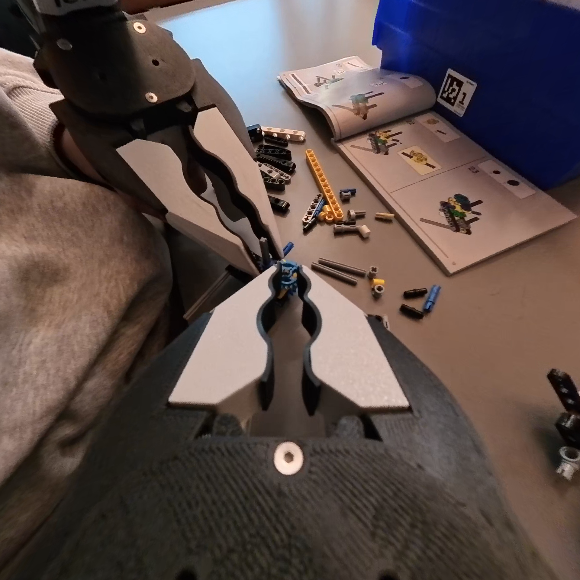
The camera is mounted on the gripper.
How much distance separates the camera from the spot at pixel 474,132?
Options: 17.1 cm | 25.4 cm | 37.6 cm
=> 25.4 cm
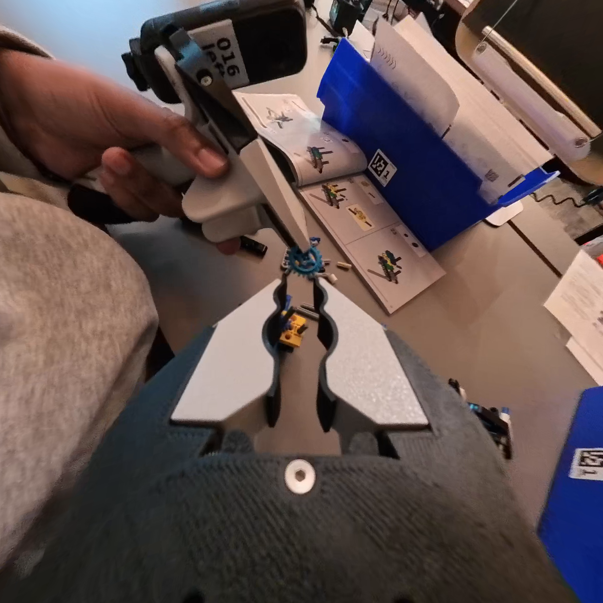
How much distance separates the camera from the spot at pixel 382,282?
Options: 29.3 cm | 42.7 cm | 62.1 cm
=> 29.3 cm
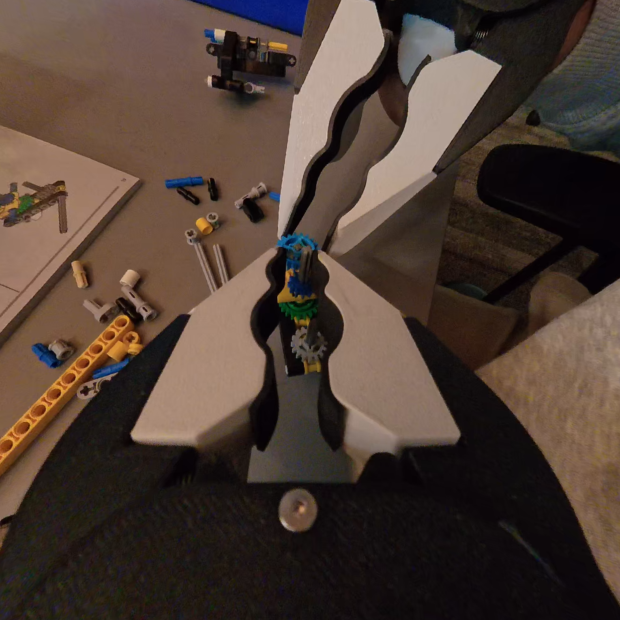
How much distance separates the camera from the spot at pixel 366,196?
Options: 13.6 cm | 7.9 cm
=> 13.6 cm
